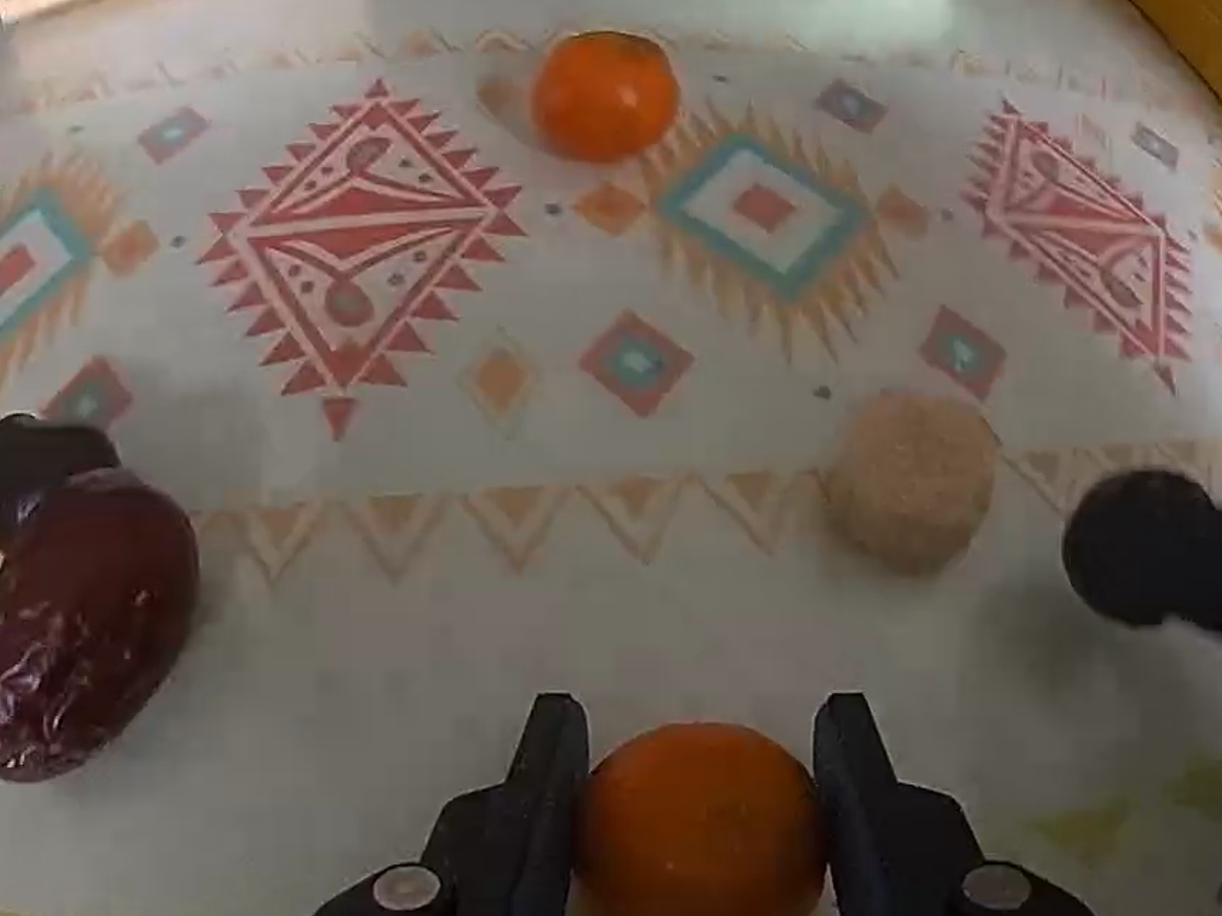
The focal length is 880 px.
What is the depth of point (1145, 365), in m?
0.196
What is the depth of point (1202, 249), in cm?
22.8
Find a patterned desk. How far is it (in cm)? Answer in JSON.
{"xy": [363, 558], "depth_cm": 14.1}
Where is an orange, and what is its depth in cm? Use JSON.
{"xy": [702, 850], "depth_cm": 9.8}
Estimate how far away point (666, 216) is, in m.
0.193
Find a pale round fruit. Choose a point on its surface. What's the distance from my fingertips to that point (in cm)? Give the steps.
Where the fingertips would meet: at (700, 720), depth ≈ 13.1 cm
Pale round fruit: at (909, 482), depth ≈ 14.5 cm
Ahead = object depth − fingertip depth = 14.5 − 13.1 = 1.4 cm
Right of the fingertips ≈ 3.5 cm
Down from the fingertips ≈ -3.6 cm
Distance = √(ahead² + right² + down²) = √(1.4² + 3.5² + (-3.6)²) = 5.2 cm
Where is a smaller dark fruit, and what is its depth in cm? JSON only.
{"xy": [27, 479], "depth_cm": 11.4}
